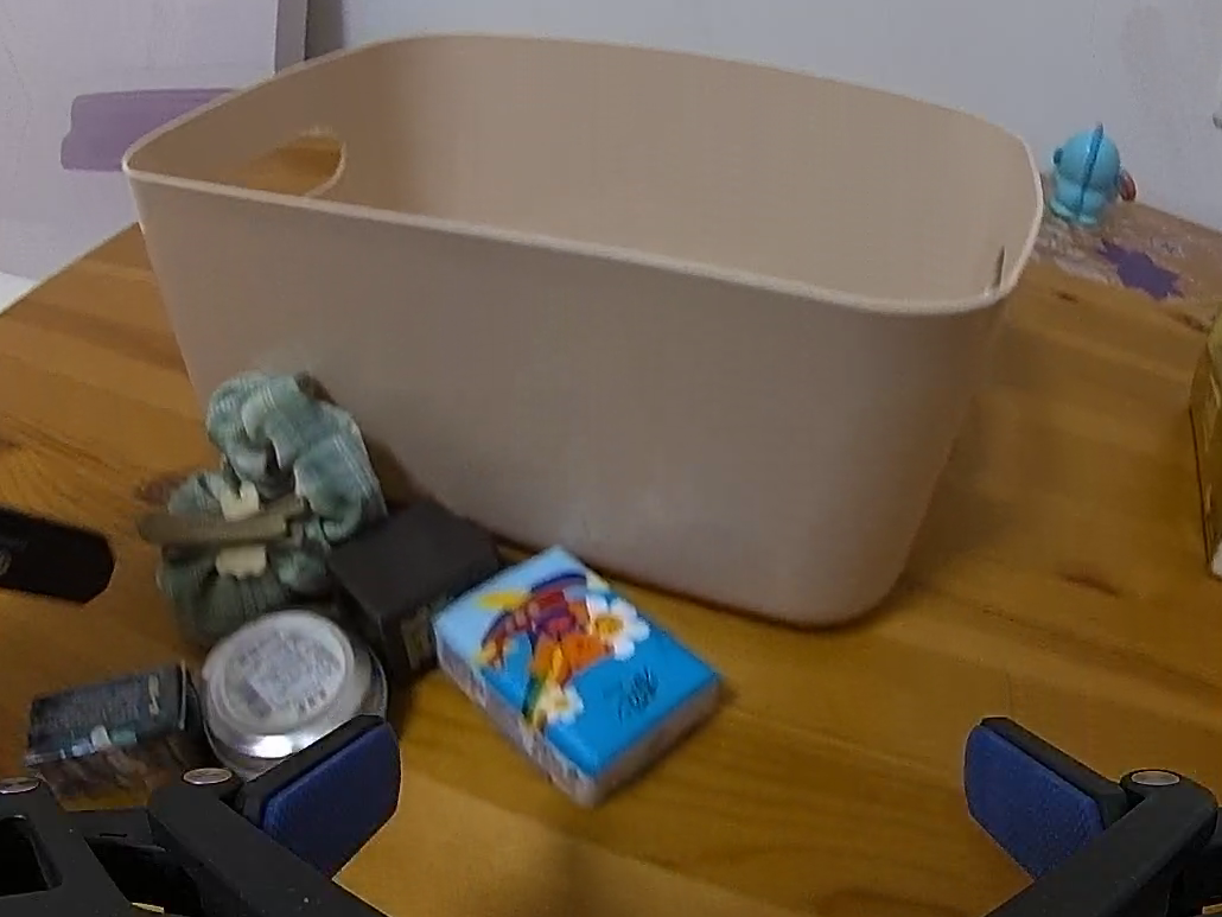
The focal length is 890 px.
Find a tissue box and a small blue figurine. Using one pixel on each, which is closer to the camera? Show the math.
Tissue box: at (573, 673), depth ≈ 22.4 cm
Small blue figurine: at (1088, 170), depth ≈ 52.8 cm
Compare the depths: 22.4 < 52.8
Closer: tissue box
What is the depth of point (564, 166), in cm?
39.3
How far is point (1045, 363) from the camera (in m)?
0.406
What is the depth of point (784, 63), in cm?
64.8
